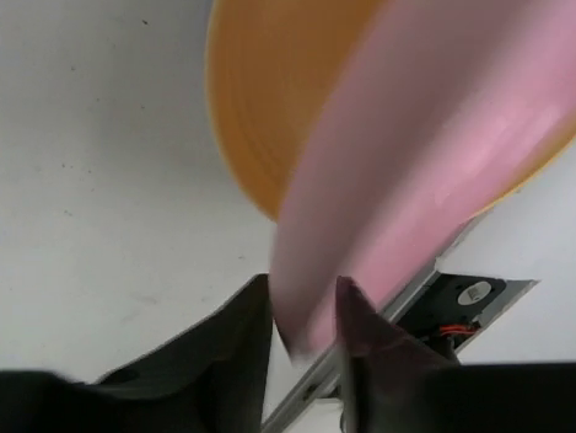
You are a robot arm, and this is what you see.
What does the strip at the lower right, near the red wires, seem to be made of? Metal, by the look of it
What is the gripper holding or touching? It seems to be holding a long, smooth pink object between its dark fingers.
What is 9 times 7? 63
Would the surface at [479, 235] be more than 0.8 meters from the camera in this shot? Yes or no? no
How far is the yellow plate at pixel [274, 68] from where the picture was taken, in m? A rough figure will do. Approximately 0.20 meters.
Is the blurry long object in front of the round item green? No, the blurry long object is pink.
